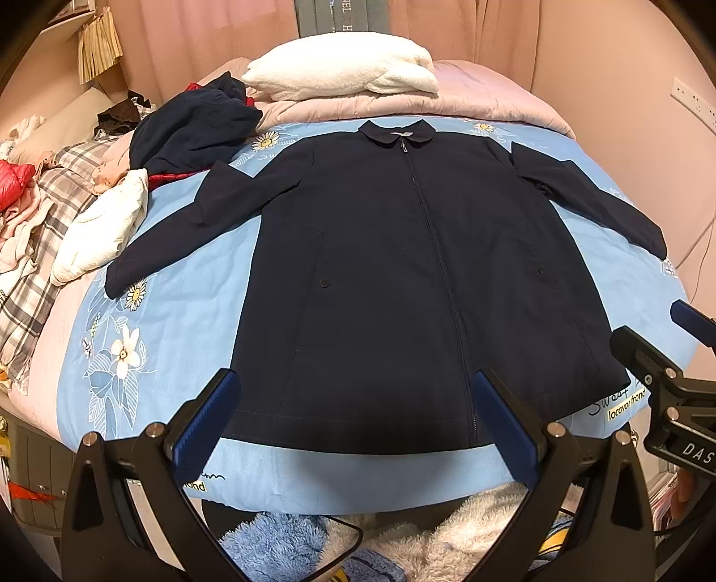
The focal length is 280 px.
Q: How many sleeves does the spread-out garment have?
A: It has two sleeves.
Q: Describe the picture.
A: A dark navy zip-up jacket lies spread out on a bed with light blue floral bedding, with piles of clothes to the left, a white pillow-like bundle at the back, and black gripper parts in the foreground.
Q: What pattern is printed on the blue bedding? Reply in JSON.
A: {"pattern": "floral"}
Q: Need the camera-distance difference: the dark navy jacket at pixel x=402, y=278 minus the spot at x=402, y=497.
A: 10.7 cm
Q: The light blue bedsheet at pixel x=179, y=323 is how far from the camera?
A: 29.9 cm
Q: farther from camera: the pink quilt at pixel x=483, y=94 or the white folded blanket at pixel x=344, y=67?
A: the pink quilt
